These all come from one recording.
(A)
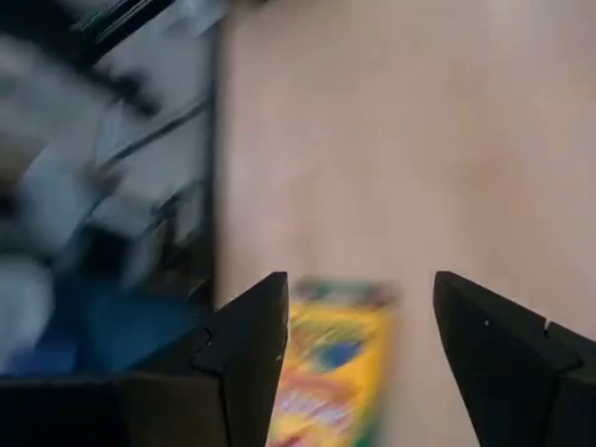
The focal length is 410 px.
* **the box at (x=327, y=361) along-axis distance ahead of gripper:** 9.4 centimetres
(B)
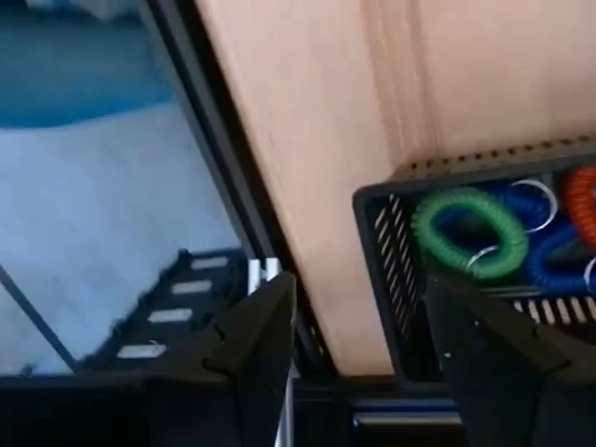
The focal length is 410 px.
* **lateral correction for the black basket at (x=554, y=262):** right
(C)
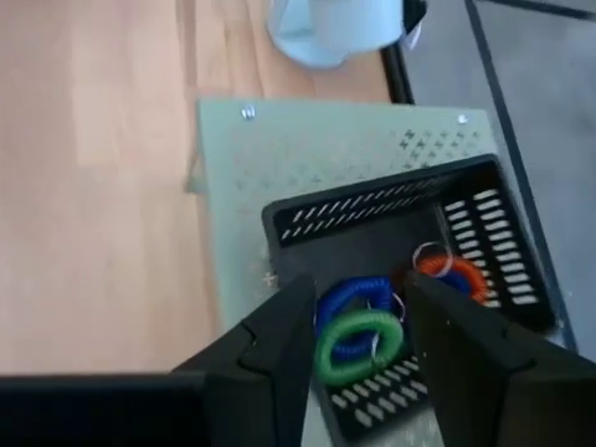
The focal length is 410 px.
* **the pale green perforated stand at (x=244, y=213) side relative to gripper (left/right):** left
